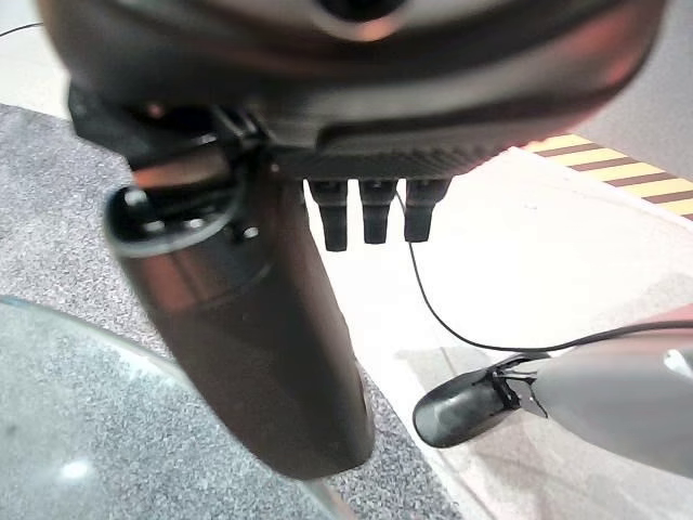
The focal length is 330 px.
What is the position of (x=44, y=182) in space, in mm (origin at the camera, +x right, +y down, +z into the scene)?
(-530, -154, 571)

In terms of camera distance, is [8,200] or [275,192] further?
[8,200]

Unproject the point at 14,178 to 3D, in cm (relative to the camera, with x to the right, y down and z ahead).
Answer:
(-60.8, -16.9, 59.1)

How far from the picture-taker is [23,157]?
61.9 cm

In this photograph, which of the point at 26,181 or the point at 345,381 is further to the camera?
the point at 26,181

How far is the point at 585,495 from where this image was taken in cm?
48.3

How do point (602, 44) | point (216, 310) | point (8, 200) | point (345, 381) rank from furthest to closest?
1. point (8, 200)
2. point (345, 381)
3. point (216, 310)
4. point (602, 44)

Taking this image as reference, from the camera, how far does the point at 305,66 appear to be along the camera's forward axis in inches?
1.70

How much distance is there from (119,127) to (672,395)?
0.265 metres

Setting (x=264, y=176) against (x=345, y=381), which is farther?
(x=345, y=381)

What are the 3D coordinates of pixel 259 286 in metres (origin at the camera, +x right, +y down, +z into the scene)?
(-0.017, 0.003, 0.063)

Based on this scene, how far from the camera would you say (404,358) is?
60.3cm

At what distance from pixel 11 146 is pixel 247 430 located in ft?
2.969

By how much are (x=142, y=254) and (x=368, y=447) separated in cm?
8.6

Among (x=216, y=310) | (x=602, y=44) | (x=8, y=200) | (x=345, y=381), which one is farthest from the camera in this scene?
(x=8, y=200)

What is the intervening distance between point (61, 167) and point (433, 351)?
754 millimetres

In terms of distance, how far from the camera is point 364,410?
96mm

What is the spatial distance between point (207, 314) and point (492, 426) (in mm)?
587

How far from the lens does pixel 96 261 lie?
1.548 ft

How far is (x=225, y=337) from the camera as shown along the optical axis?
65mm

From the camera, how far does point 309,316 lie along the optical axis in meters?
0.072

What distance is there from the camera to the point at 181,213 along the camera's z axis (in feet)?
0.186

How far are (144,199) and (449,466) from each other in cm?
59.1
